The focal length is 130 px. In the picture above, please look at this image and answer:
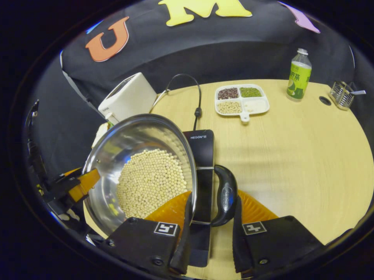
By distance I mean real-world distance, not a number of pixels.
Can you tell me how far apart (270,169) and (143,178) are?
0.265 meters

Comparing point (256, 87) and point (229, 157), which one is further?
point (256, 87)

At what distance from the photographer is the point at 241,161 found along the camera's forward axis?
0.247 meters

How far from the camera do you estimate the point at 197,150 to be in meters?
0.233

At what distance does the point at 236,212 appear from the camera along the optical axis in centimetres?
8.6

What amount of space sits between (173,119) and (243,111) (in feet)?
0.705

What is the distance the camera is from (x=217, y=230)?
17.6 cm

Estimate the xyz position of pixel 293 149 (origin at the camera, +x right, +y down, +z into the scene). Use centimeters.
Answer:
(23.9, 2.3, 20.6)

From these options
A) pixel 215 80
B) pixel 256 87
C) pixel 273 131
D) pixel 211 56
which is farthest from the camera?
pixel 215 80

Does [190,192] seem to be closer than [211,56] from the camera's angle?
Yes

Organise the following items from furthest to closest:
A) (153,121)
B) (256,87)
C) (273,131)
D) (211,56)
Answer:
1. (211,56)
2. (256,87)
3. (273,131)
4. (153,121)

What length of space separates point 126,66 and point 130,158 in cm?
51.9

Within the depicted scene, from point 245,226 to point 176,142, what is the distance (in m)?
0.168

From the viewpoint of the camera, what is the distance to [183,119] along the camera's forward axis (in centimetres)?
37.7

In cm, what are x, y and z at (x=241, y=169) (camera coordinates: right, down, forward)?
(11.2, 7.2, 23.6)

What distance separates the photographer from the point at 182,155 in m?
0.198

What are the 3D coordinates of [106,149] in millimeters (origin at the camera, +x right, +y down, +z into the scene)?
(-196, 24, 253)

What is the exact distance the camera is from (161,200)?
0.202 metres

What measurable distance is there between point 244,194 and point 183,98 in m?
0.421

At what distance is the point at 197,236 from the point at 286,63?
0.750m

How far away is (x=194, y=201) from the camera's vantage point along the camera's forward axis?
0.388 feet

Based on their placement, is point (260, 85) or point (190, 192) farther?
point (260, 85)

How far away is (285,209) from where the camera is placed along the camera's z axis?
0.484 feet
